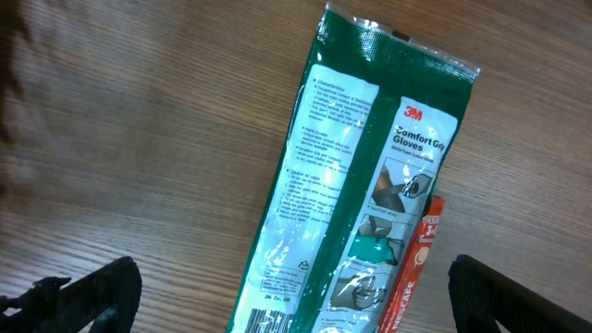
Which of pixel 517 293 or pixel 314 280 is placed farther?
pixel 314 280

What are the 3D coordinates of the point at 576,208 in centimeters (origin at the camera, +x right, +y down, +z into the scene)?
(26.9, 4.0, 28.6)

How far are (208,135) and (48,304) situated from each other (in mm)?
174

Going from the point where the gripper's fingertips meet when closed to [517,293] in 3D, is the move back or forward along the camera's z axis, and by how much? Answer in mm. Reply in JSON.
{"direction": "back", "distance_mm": 28}

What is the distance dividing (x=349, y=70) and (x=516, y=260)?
24.6cm

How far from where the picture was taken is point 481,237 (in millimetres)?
278

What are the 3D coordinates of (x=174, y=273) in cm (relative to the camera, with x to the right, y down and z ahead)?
(-10.1, 8.7, 24.5)

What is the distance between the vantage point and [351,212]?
238mm

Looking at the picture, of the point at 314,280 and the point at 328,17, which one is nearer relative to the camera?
the point at 328,17

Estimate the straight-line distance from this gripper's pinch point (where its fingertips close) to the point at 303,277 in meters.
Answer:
0.160

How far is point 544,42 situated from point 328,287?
0.907 ft

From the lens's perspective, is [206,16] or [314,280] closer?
[206,16]

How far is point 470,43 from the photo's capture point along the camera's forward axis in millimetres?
245

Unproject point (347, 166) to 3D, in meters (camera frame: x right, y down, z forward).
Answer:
(0.038, -0.001, 0.231)

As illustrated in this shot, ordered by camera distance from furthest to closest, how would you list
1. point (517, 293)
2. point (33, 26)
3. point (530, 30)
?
1. point (530, 30)
2. point (33, 26)
3. point (517, 293)

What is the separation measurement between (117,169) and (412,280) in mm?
256

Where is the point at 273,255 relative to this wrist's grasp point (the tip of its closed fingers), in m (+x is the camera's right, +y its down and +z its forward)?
(-0.018, 0.036, 0.142)

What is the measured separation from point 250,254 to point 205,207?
5.3cm

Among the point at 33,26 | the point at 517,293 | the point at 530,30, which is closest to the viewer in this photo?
the point at 517,293

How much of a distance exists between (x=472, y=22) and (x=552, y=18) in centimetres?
7.3

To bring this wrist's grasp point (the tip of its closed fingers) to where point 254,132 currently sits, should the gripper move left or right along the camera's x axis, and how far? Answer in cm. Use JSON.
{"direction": "left", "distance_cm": 3.2}

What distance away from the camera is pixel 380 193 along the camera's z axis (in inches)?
9.35

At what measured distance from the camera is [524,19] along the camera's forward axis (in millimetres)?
247

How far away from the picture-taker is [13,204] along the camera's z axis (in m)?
0.221

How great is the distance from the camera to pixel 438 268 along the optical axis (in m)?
0.277

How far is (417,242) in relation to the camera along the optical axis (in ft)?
0.824

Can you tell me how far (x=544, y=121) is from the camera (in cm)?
26.5
